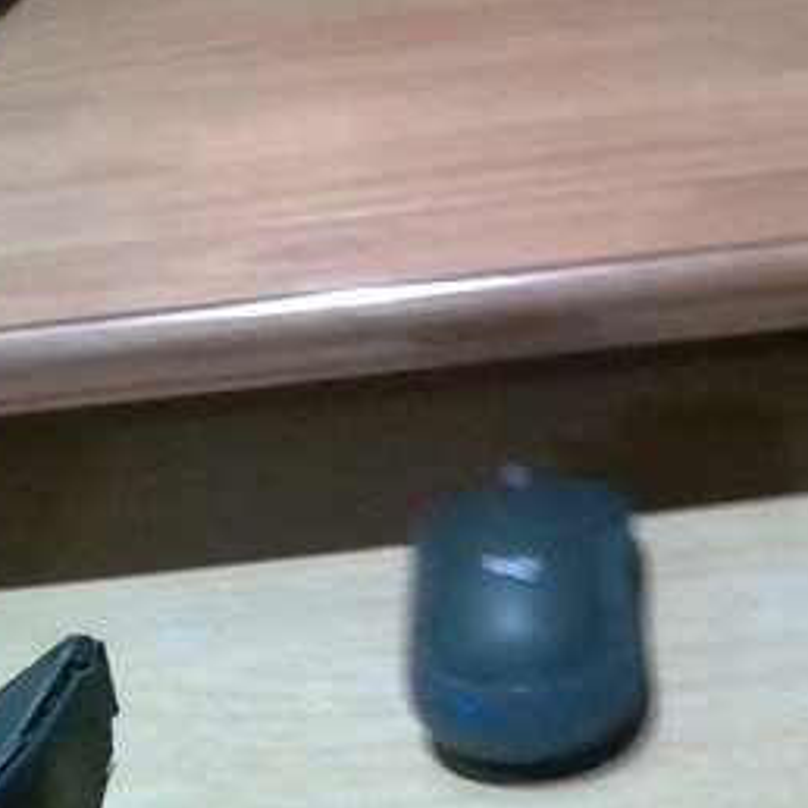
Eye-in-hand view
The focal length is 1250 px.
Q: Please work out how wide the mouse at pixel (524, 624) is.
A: Probably around 5.4 cm.
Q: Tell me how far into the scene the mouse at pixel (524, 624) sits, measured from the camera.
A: The camera is 27.3 cm from the mouse at pixel (524, 624).
